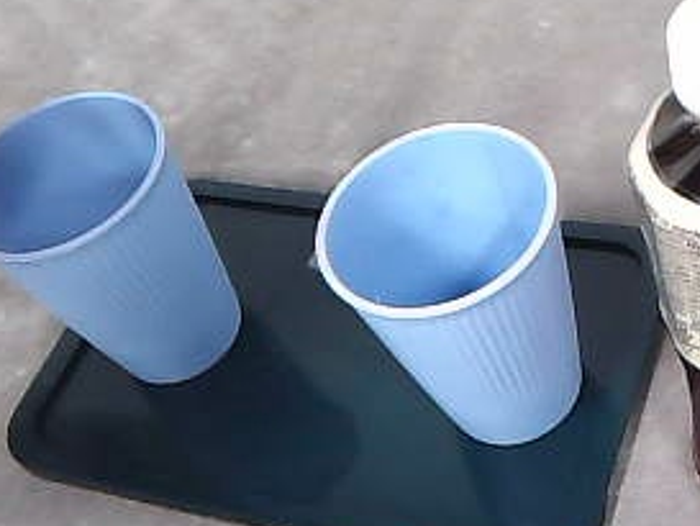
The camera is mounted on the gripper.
Query: Tell me the distance between the camera and the spot at (260, 409). Round it. Use a full sentence.
Result: Looking through the camera, the spot at (260, 409) is about 19 inches away.
Query: camera distance: the spot at (698, 391) less than the spot at (324, 419)?
Result: Yep.
Query: Distance of the spot at (37, 239) from the lens? Round it. Use a full sentence.
Result: The camera is separated from the spot at (37, 239) by 19 inches.
Query: How far is the spot at (260, 409) to the spot at (83, 147)? Round it. Use a full sentence.
Result: The segment joining the spot at (260, 409) and the spot at (83, 147) has a length of 5 inches.
